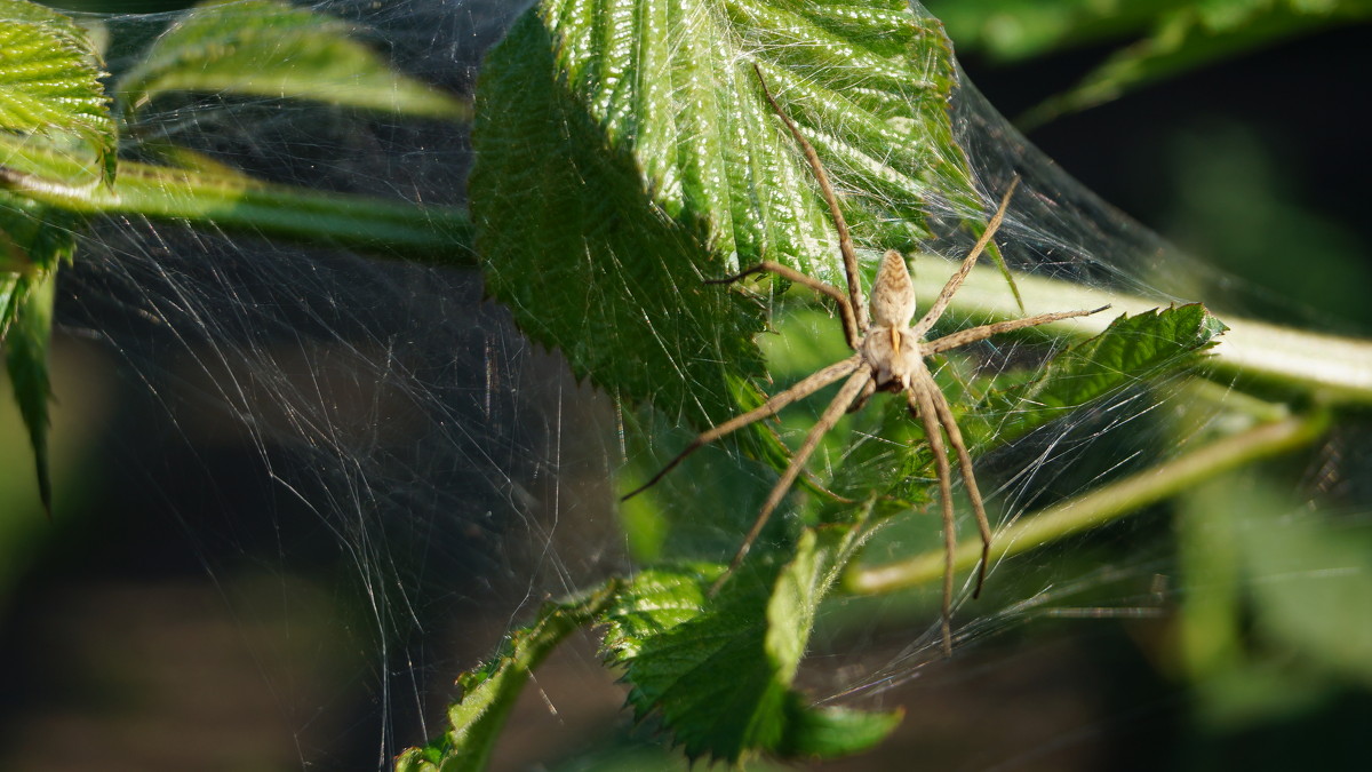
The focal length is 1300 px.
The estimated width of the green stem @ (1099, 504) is 3 millimetres.
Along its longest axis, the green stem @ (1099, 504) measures 44 millimetres.
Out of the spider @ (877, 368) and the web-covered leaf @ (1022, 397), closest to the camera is the web-covered leaf.
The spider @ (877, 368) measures 43 millimetres across.
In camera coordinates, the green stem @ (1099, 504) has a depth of 115 millimetres.
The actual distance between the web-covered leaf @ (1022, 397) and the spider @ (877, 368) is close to 22 millimetres.
